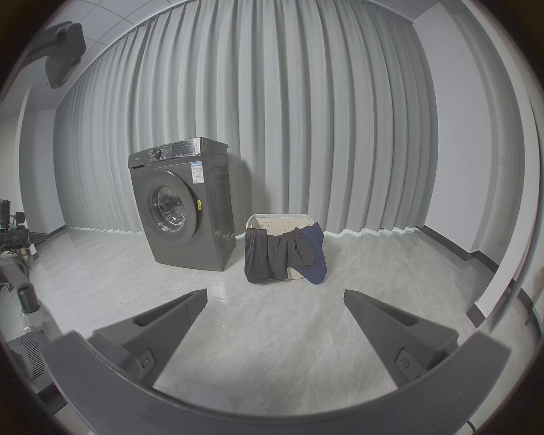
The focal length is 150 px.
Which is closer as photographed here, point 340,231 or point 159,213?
point 159,213

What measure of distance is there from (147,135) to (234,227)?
52.55 inches

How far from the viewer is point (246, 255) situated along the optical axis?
2.523 feet

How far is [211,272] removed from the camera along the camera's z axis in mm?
936

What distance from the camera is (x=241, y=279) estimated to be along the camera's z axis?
886 millimetres

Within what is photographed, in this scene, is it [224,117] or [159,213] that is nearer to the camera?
[159,213]

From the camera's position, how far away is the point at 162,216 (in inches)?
34.77

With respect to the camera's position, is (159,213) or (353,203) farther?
(353,203)

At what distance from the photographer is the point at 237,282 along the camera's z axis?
86.0 cm

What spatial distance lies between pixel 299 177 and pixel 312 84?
32.95 inches

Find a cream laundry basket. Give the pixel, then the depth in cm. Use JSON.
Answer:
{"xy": [281, 224], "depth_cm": 99.5}

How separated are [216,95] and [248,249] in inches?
51.24

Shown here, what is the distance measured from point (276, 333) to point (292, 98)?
1571mm

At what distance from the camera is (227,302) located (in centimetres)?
71.4

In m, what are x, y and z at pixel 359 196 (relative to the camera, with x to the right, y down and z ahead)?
(0.828, -0.200, 1.276)

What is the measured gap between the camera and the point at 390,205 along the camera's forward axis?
4.233 feet

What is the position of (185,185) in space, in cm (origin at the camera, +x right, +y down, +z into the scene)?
(-45.0, -16.5, 69.4)

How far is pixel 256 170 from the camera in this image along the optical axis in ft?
3.964

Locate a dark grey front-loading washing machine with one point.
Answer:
(181, 202)
